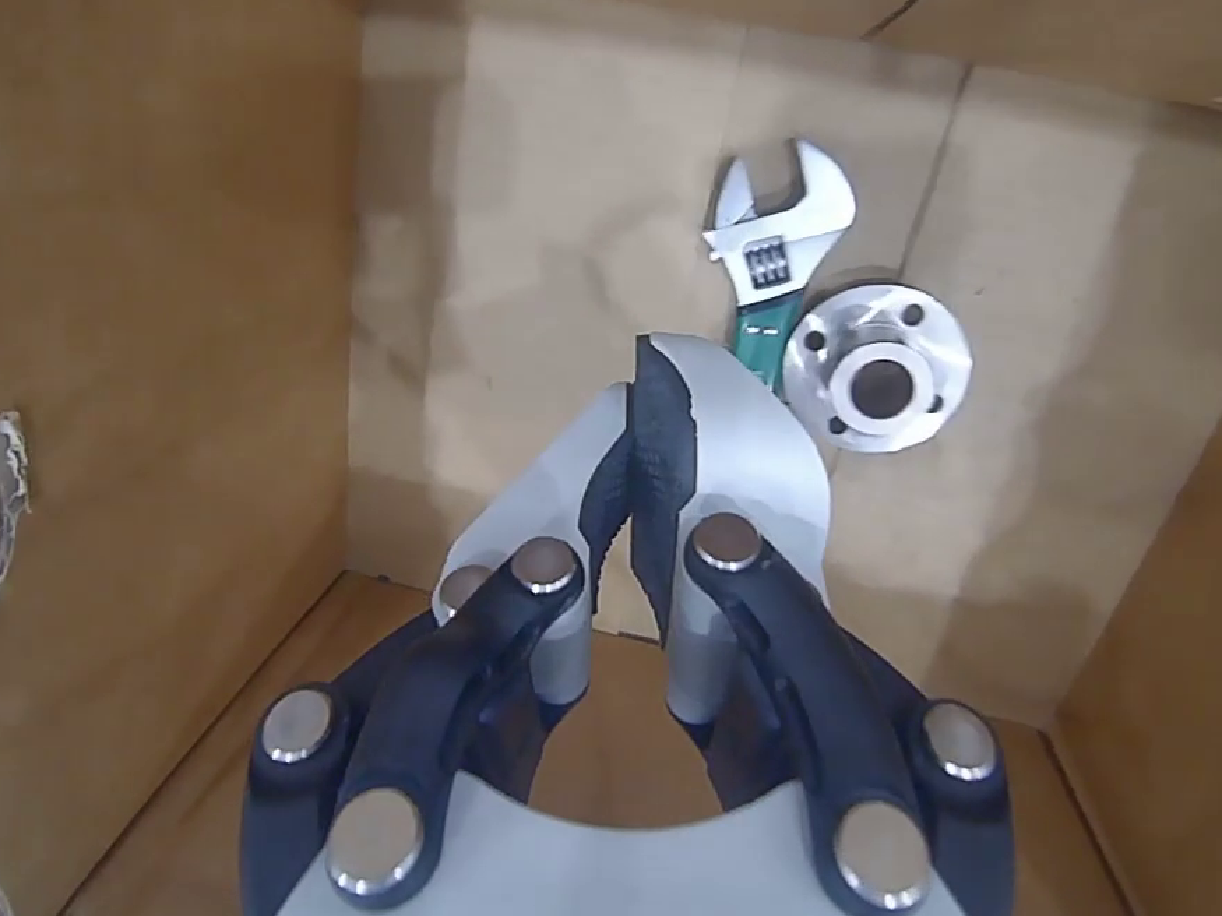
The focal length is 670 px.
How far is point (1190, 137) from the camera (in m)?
0.18
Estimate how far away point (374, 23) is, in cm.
19.7
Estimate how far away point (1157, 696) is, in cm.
21.9
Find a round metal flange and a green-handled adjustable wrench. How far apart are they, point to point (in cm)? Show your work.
Round metal flange: pixel (876, 365), depth ≈ 20.1 cm
Green-handled adjustable wrench: pixel (771, 257), depth ≈ 20.0 cm
Gap across the image ≈ 4.5 cm
Depth gap = 20.1 − 20.0 = 0.1 cm
Distance = √(gap across the image² + depth gap²) = √(4.5² + 0.1²) = 4.5 cm
